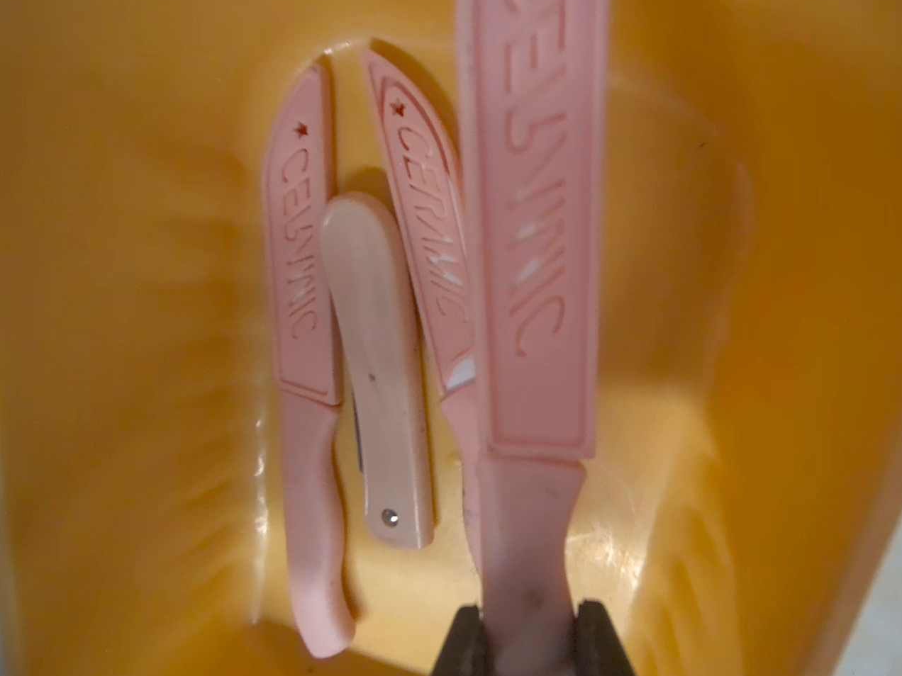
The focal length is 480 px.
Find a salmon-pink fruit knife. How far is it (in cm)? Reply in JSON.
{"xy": [296, 171], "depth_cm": 14.0}
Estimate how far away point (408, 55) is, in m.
0.130
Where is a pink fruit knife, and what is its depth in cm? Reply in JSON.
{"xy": [415, 139], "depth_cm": 13.4}
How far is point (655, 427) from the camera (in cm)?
14.2
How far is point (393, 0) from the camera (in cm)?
12.0
